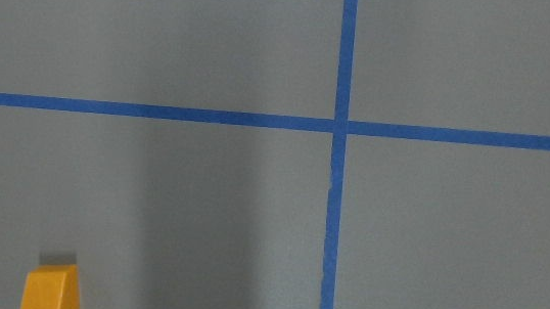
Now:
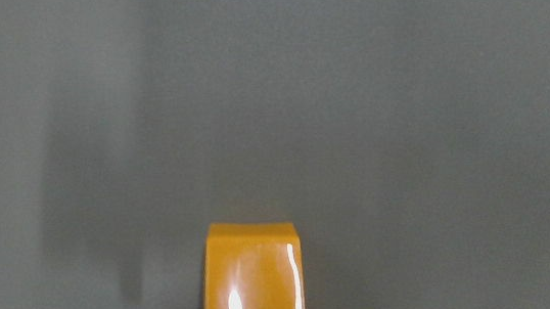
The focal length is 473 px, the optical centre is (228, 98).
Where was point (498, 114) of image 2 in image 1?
[168, 209]
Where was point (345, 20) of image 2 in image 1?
[95, 166]
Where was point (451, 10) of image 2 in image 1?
[144, 160]
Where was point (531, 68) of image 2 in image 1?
[182, 186]
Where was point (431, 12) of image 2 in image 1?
[135, 161]
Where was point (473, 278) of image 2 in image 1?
[160, 289]
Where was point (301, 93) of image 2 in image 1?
[77, 202]
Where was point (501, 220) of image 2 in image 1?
[172, 260]
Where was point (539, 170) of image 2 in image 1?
[188, 236]
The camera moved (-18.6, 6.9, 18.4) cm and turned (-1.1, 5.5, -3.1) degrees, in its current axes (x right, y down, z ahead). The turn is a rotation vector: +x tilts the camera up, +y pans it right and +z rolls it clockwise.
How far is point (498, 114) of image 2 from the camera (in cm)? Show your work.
Match in image 1: (168, 209)
Lens distortion: small
With the camera's turn undone = (168, 209) rotated by (1.1, -5.5, 3.1) degrees = (116, 197)
Parallax in x = 116 - 498 = -382 px
Pixels from centre = 116 - 228 = -112 px
Depth = (focal length × move right - pixels from centre × move ahead) / parallax = (473 × (-18.6) - (-112) × 18.4) / (-382) = (-8797.8 - (-2060.8)) / (-382) = -6737 / (-382) = 17.6 cm
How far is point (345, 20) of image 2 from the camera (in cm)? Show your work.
Match in image 1: (95, 166)
Lens distortion: small
With the camera's turn undone = (95, 166) rotated by (1.1, -5.5, 3.1) degrees = (42, 150)
Parallax in x = 42 - 345 = -303 px
Pixels from centre = 42 - 228 = -186 px
Depth = (focal length × move right - pixels from centre × move ahead) / parallax = (473 × (-18.6) - (-186) × 18.4) / (-303) = (-8797.8 - (-3422.4)) / (-303) = -5375.4 / (-303) = 17.7 cm
